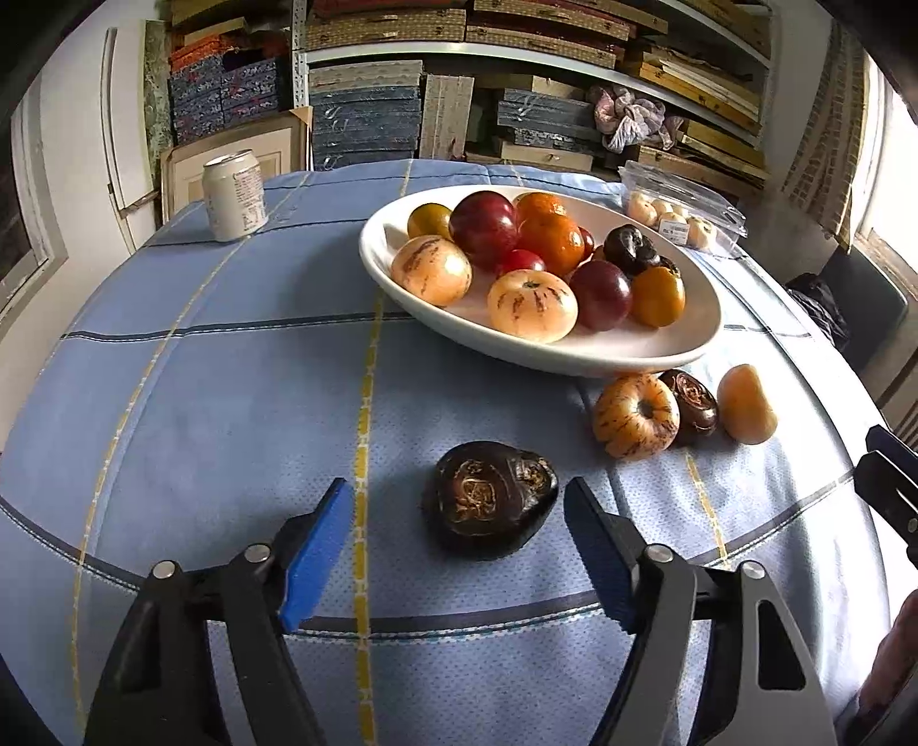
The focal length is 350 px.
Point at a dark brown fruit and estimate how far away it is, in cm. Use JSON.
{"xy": [489, 496], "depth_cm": 11.0}
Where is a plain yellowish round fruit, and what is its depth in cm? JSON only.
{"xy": [747, 415], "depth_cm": 14.1}
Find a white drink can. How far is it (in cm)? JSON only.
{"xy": [234, 187], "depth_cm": 24.1}
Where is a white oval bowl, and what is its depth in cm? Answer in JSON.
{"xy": [632, 348], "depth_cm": 19.1}
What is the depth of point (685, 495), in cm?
13.8
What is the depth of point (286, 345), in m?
0.184
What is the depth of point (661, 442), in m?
0.130
